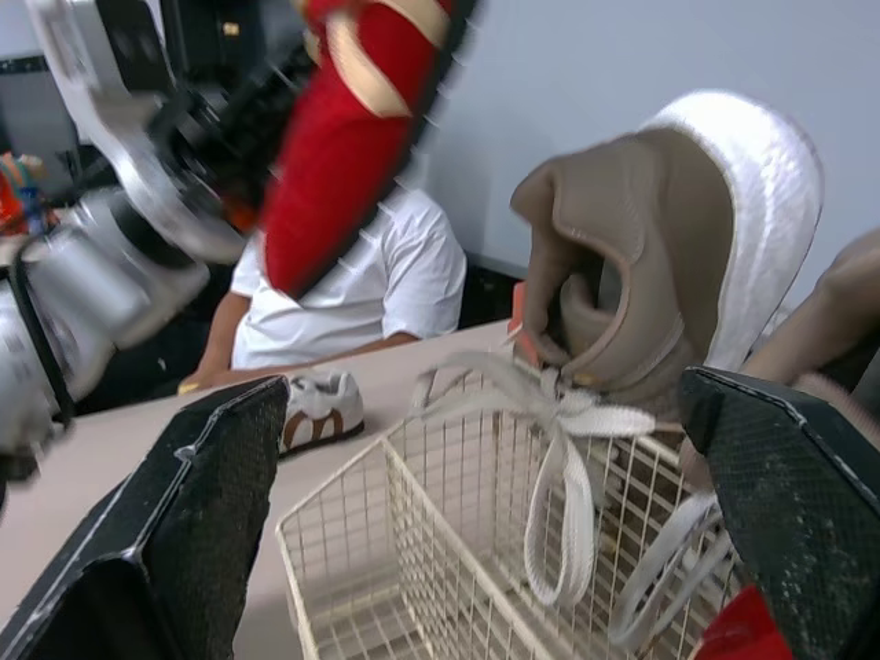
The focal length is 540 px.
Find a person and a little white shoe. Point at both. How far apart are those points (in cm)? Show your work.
Person: at (413, 281), depth ≈ 93.4 cm
Little white shoe: at (323, 407), depth ≈ 52.1 cm
Offset in the image plane ≈ 17.8 cm
Depth offset = 93.4 − 52.1 = 41.3 cm
Distance = √(offset in the image plane² + depth offset²) = √(17.8² + 41.3²) = 45.0 cm
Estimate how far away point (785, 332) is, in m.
0.148
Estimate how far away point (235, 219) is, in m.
0.230
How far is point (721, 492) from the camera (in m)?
0.089
